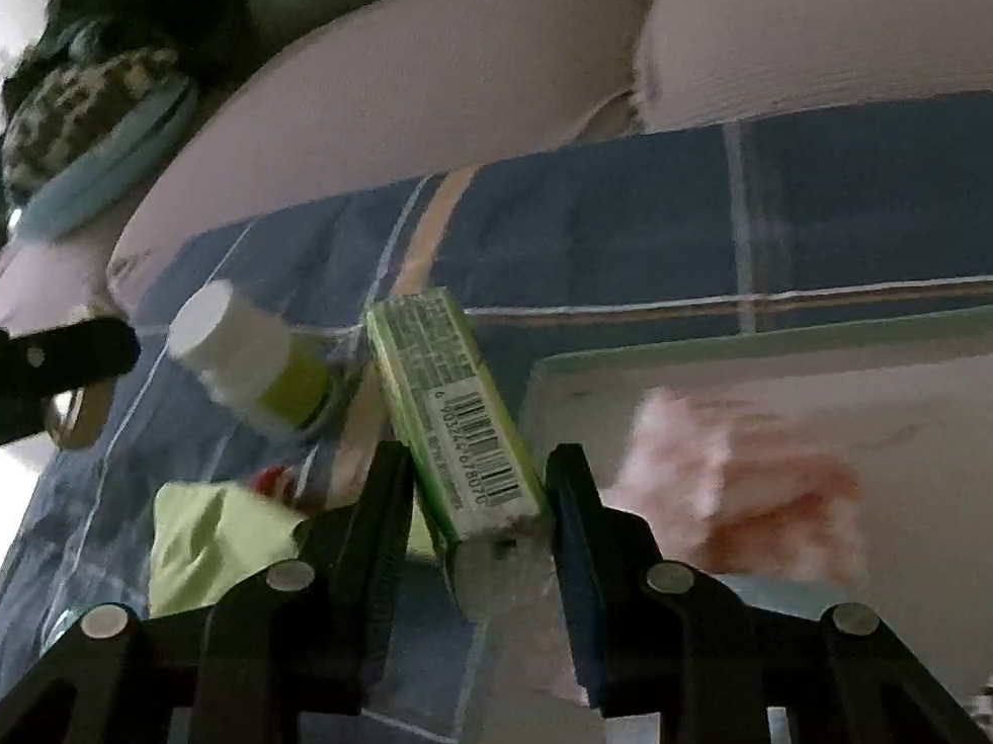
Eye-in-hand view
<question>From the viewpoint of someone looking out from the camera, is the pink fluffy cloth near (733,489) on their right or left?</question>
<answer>Right</answer>
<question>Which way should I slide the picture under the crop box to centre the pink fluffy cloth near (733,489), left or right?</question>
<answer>Left</answer>
